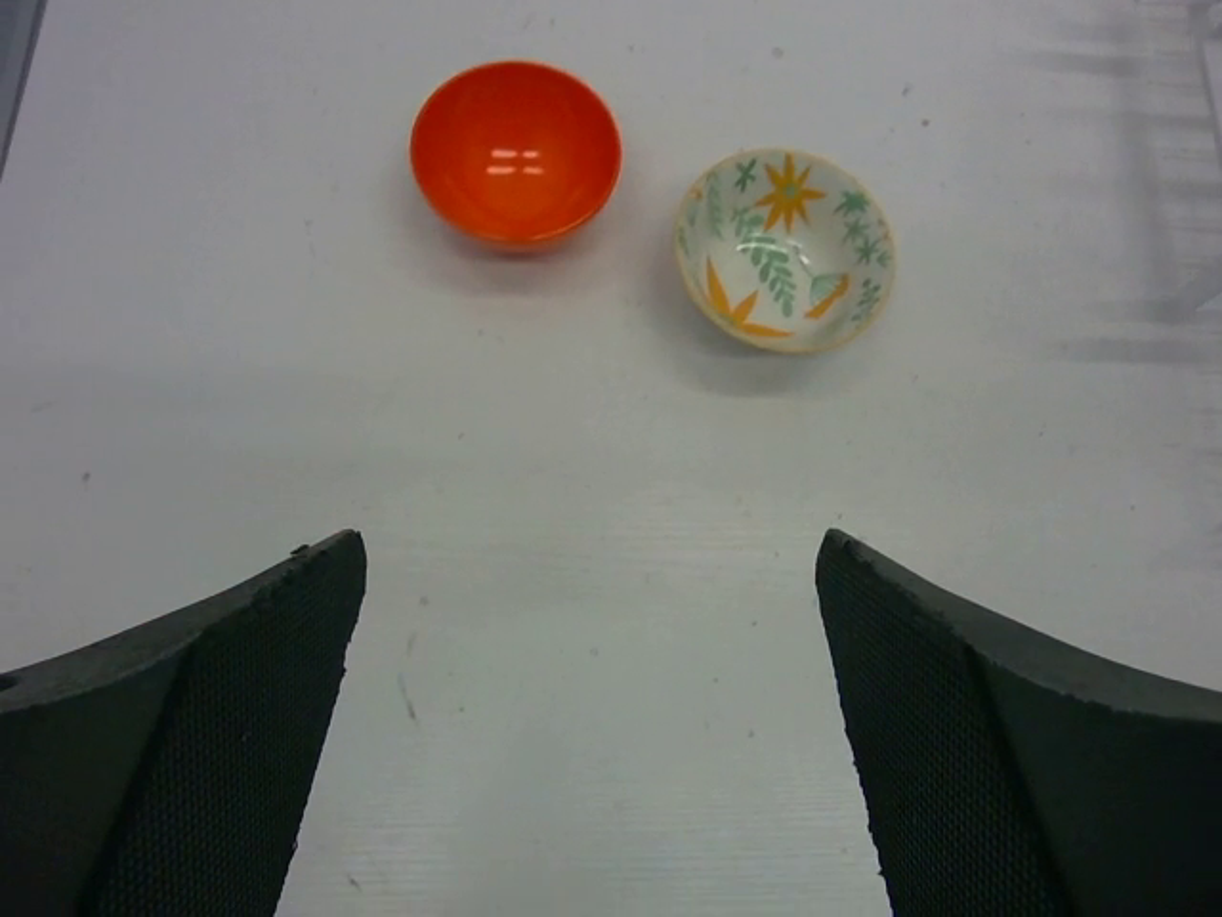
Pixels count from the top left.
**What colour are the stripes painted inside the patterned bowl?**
The patterned bowl has no stripes; it is painted with flowers and leaves.

**Measure the width of the white floral bowl at (783, 251) from the image. Answer in cm. No need to be exact. Digits only.**
12

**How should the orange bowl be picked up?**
Gently, by its rim.

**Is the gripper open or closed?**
It is open.

**Tell me the distance from the camera to the white floral bowl at (783, 251). Answer in cm. No need to be exact. Digits only.**
45

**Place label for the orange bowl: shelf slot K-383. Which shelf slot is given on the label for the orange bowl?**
The label gives shelf slot K-383.

